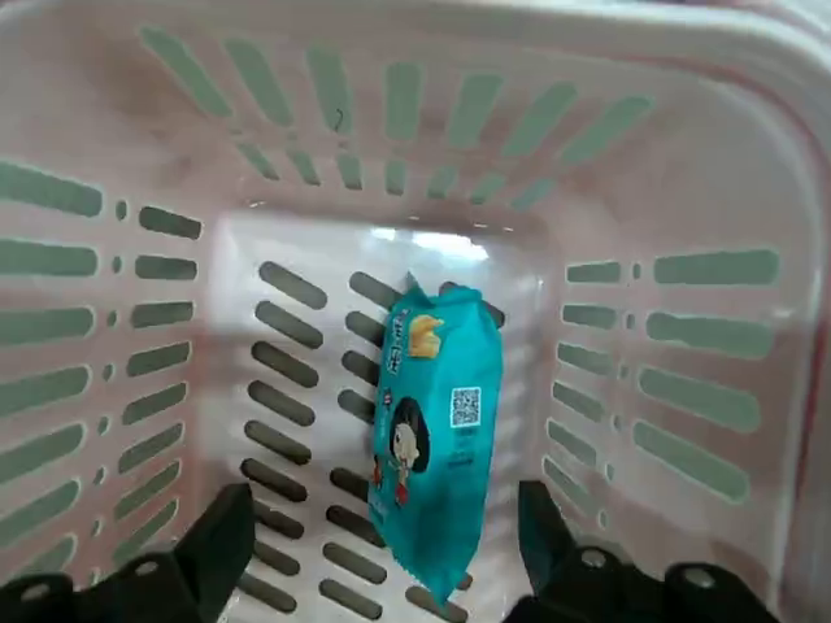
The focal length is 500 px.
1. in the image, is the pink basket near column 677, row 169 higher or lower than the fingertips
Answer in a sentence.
In the image, the pink basket near column 677, row 169 appears higher than the fingertips.
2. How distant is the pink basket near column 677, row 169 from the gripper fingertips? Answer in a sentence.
The pink basket near column 677, row 169 lies roughly 12.1 centimetres from the fingertips.
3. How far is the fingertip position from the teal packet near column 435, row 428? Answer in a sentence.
Measured at the fingertips, my distance to the teal packet near column 435, row 428 is 3.5 centimetres.
